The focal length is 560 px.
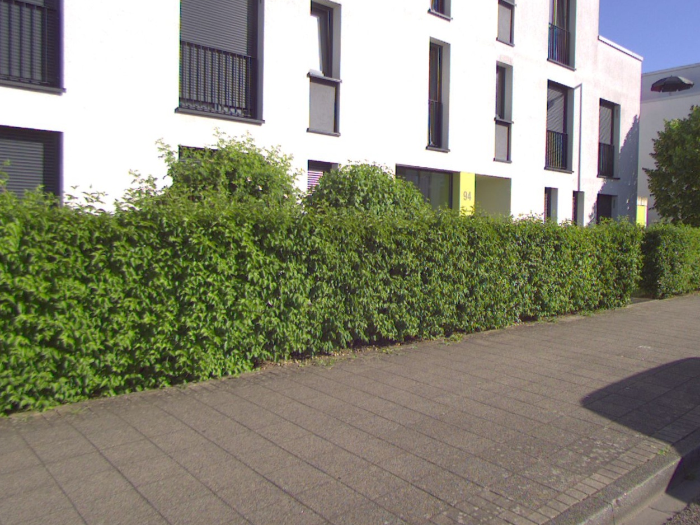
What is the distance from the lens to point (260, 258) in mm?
5188

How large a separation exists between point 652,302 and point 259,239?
843 centimetres

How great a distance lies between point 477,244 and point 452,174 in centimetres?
591

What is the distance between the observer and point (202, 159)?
6.31m

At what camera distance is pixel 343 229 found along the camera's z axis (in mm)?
5857

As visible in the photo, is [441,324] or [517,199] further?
[517,199]

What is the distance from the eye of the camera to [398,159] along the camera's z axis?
37.0ft

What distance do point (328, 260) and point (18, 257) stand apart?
9.01 ft

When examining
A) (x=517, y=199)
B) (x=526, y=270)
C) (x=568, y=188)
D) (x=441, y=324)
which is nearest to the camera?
(x=441, y=324)

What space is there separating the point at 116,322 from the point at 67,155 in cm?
398

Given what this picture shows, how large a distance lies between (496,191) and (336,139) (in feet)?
18.8

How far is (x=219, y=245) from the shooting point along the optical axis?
4.92 meters

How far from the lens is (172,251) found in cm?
475

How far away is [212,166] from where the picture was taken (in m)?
6.15

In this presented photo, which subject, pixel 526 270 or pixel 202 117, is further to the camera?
pixel 202 117

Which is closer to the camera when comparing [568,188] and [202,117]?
[202,117]

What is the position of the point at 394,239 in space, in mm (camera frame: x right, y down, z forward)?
(519, -259, 6364)

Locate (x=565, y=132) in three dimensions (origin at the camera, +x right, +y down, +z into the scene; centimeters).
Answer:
(615, -357, 1557)

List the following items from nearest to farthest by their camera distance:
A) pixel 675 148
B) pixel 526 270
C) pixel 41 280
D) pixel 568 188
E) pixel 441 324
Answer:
pixel 41 280, pixel 441 324, pixel 526 270, pixel 568 188, pixel 675 148

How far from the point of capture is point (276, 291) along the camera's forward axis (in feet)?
17.8

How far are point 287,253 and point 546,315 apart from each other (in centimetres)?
497

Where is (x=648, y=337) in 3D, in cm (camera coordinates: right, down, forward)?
(387, 94, 714)

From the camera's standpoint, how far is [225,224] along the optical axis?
16.4ft
